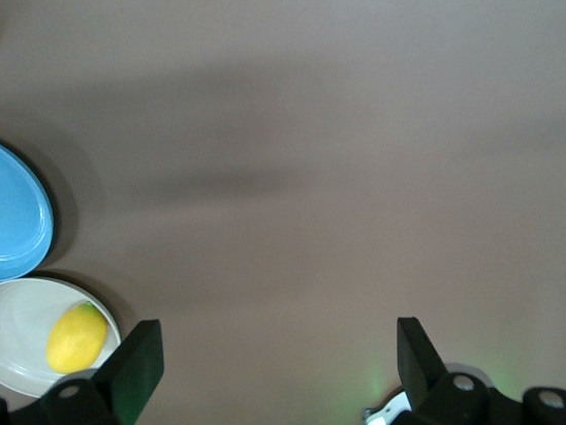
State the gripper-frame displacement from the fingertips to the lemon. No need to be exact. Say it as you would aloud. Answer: twenty-six centimetres to the left / seventeen centimetres down / thirty centimetres forward
